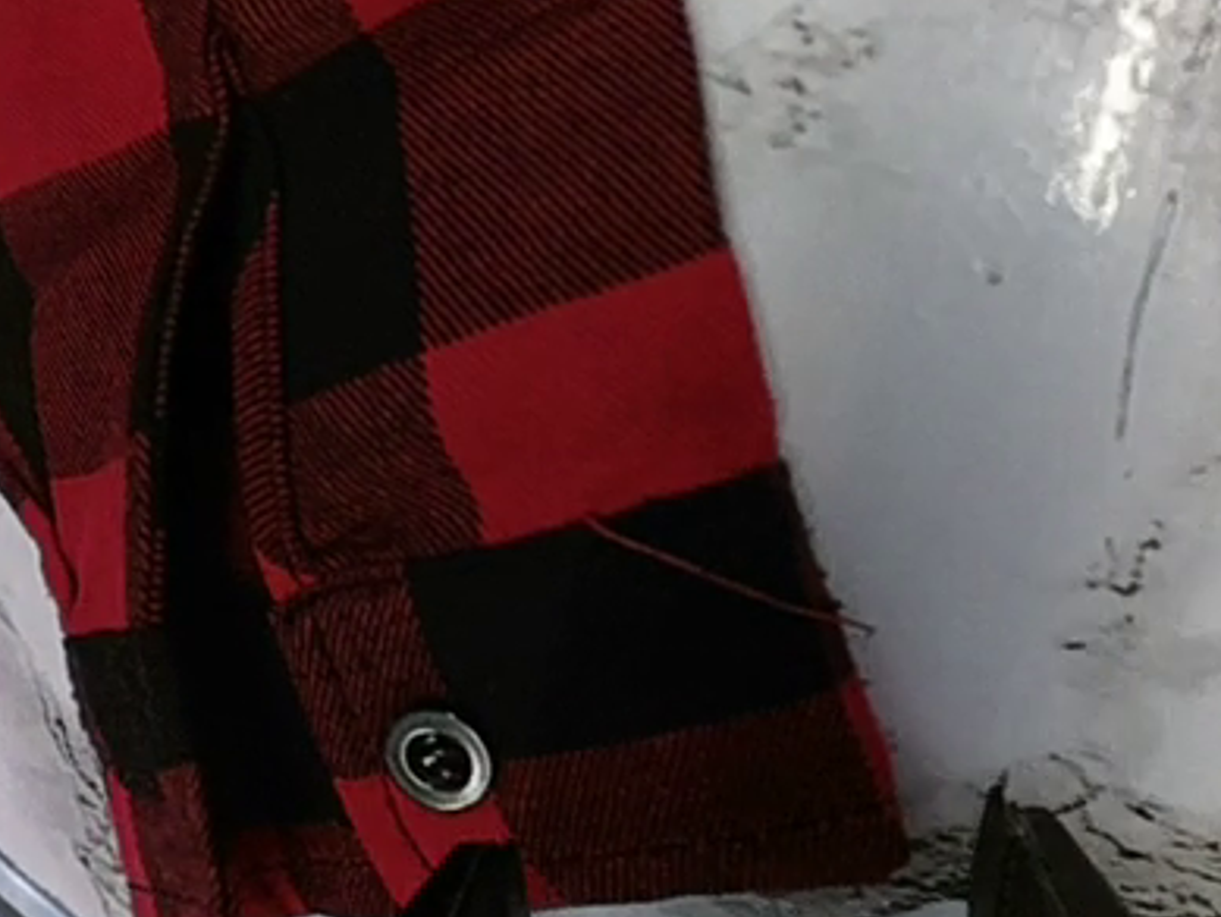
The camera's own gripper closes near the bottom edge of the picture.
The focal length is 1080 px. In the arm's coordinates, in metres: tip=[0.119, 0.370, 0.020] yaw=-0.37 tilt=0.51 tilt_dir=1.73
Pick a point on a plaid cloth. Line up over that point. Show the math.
Plaid cloth: pixel (375, 419)
Going straight down, the gripper lands at: (746, 865)
Gap right in the picture ≈ -0.036 m
Gap up in the picture ≈ 0.044 m
Picture right, in the arm's axes = (cos(yaw), sin(yaw)) = (cos(-0.37), sin(-0.37)) = (0.932, -0.362)
Picture up, in the arm's axes = (-sin(yaw), cos(yaw)) = (0.362, 0.932)
Move = gap right × picture right + gap up × picture up = -0.036 × (0.932, -0.362) + 0.044 × (0.362, 0.932) = (-0.018, 0.054) m
Goal = tip + move = (0.119, 0.370) + (-0.018, 0.054) = (0.101, 0.424) m
Length of the move = √((-0.018)² + 0.054²) = 0.057 m
Lined up already (within 0.02 m)? 0.057 ≥ 0.02, so no
